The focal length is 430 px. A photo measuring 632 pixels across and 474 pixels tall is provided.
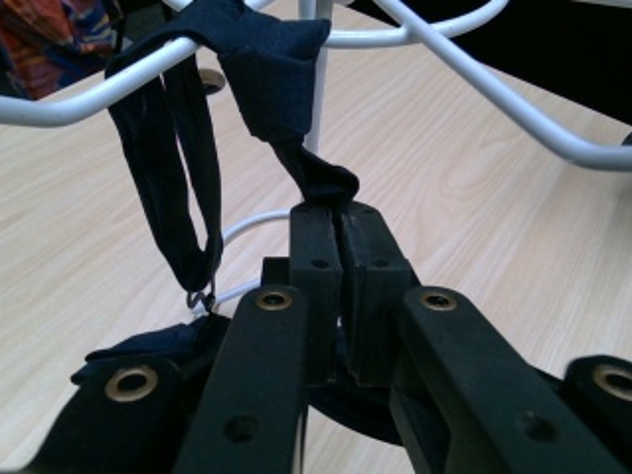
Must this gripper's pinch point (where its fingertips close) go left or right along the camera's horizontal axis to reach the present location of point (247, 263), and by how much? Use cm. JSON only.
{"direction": "left", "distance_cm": 5.3}

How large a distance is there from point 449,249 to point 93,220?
0.261 metres

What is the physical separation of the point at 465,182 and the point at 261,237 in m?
0.182

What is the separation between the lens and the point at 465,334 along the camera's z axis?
6.8 cm

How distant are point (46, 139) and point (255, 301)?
0.361 meters

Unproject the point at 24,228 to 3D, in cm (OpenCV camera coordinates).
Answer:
(-20.6, -0.6, 29.5)

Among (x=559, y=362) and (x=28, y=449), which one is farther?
(x=559, y=362)

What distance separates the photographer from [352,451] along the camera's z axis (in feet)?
0.751

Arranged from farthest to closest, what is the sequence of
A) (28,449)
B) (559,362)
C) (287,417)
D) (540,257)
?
(540,257) → (559,362) → (28,449) → (287,417)

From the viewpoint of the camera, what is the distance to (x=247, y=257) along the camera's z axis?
29.7 cm

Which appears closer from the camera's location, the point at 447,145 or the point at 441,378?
the point at 441,378

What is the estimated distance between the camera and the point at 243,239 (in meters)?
0.306

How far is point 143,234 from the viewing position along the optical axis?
0.302 meters

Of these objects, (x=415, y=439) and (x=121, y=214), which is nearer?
(x=415, y=439)

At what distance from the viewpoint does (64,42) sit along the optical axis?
0.790 m

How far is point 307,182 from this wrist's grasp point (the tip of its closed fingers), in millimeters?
20

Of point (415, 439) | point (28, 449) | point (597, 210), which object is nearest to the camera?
point (415, 439)

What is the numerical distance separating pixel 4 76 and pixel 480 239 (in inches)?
59.24

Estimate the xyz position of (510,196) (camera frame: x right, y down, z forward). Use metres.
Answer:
(0.162, -0.034, 0.363)

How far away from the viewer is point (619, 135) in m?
0.432

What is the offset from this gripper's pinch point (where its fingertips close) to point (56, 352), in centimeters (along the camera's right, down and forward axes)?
(-15.8, 6.5, 13.2)

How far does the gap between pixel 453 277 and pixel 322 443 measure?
146mm

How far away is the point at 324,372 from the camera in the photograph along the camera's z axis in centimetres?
8.6

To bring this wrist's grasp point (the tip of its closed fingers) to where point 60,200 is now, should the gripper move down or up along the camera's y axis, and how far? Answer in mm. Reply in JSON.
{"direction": "up", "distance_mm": 29}

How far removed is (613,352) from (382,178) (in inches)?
7.90

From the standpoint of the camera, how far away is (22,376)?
23.4 centimetres

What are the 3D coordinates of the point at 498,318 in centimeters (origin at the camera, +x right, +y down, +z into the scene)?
(12.1, 5.5, 28.9)
